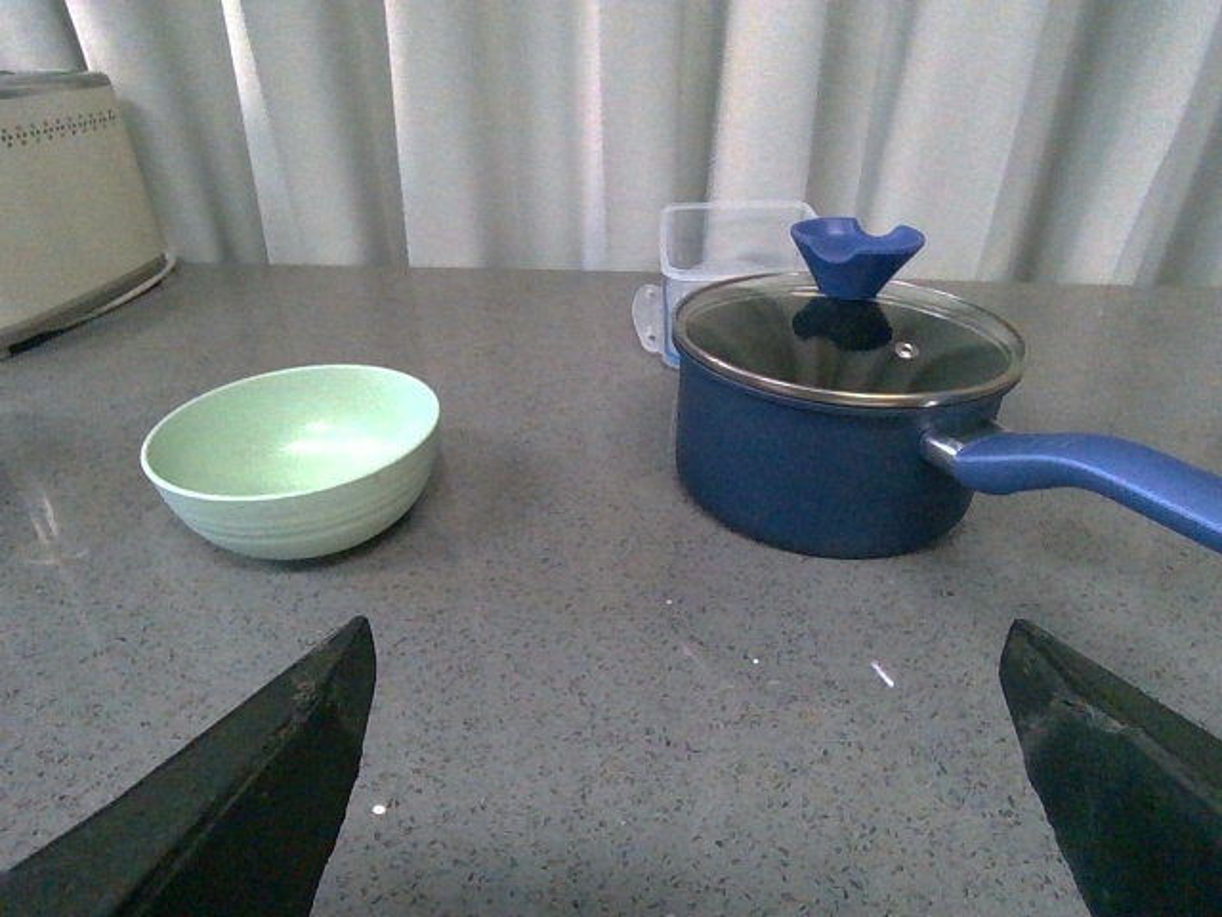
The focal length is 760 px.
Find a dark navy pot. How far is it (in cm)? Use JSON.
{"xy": [850, 430], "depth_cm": 32.4}
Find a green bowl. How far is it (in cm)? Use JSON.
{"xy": [293, 461], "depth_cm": 42.0}
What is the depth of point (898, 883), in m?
0.229
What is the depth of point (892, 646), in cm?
31.6
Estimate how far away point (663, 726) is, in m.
0.281
